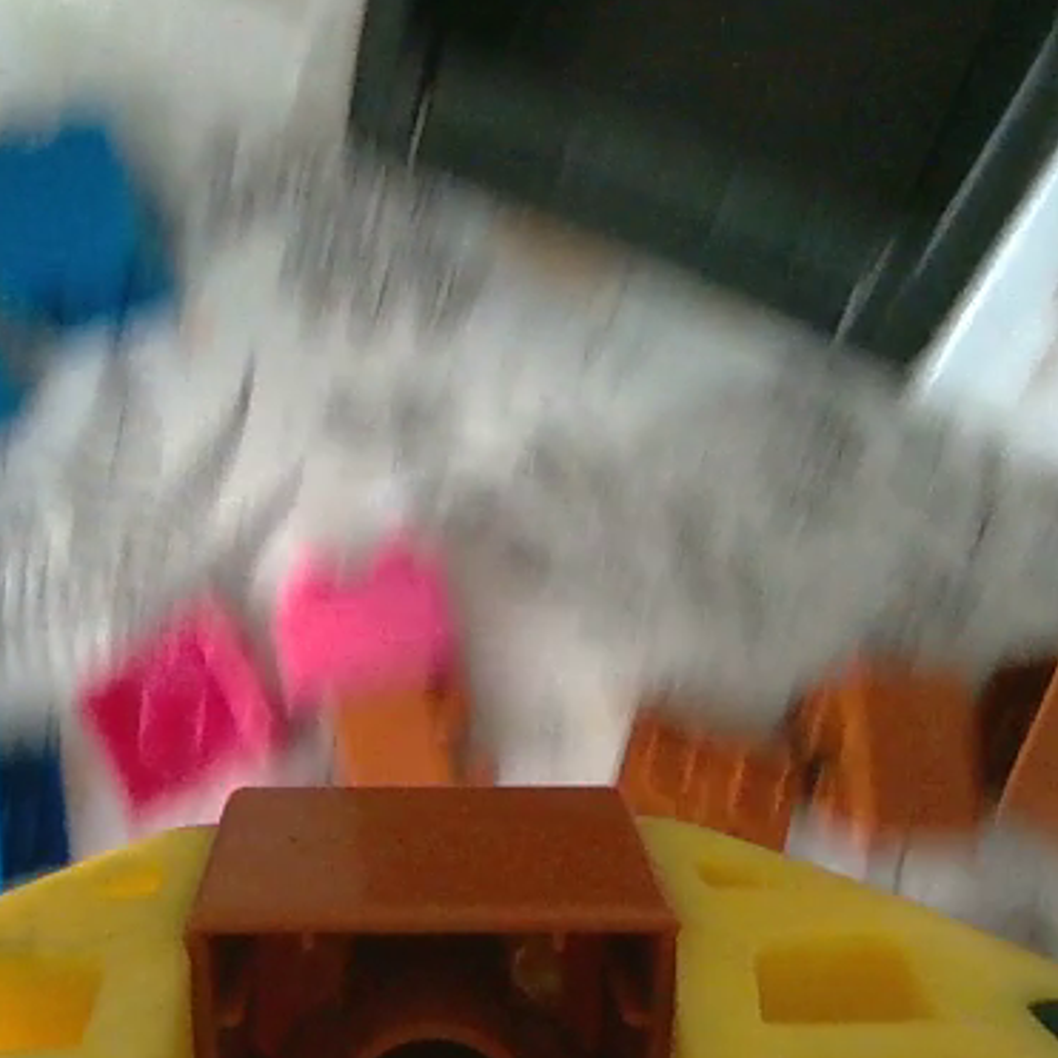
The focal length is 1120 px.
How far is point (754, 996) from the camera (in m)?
0.064
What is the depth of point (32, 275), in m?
0.233
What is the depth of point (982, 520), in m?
0.226
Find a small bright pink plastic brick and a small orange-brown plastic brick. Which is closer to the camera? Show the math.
Small bright pink plastic brick: pixel (183, 717), depth ≈ 21.7 cm
Small orange-brown plastic brick: pixel (437, 968), depth ≈ 7.3 cm
Compare the depths: 7.3 < 21.7
Answer: small orange-brown plastic brick
